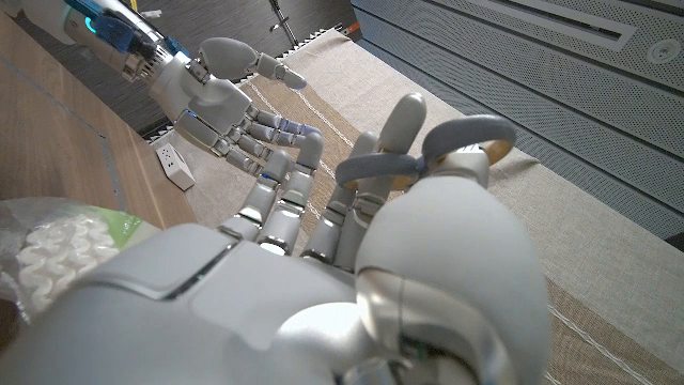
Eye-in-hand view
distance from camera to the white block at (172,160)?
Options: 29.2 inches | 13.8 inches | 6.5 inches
29.2 inches
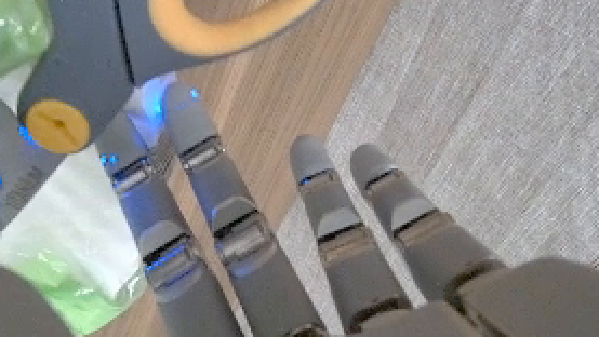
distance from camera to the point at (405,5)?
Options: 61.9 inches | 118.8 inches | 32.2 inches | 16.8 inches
16.8 inches
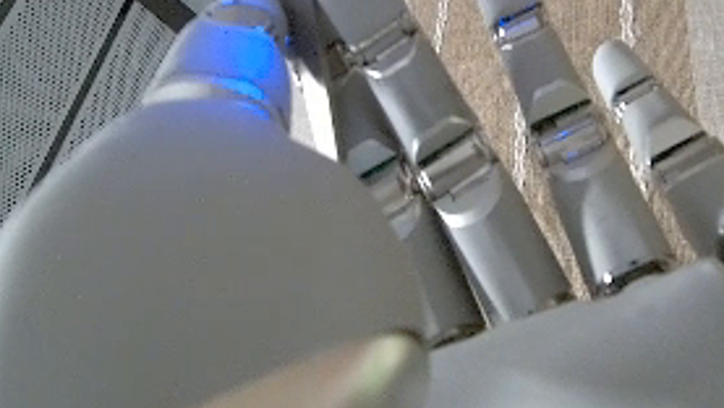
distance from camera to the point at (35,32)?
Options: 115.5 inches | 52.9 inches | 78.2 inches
52.9 inches
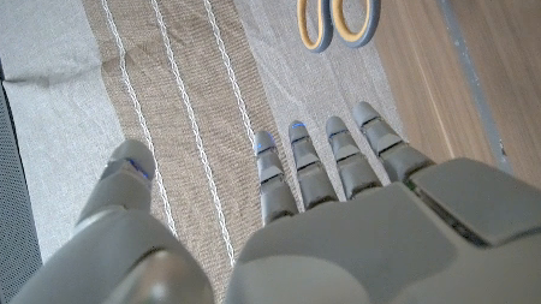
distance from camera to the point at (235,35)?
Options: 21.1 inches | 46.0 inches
21.1 inches
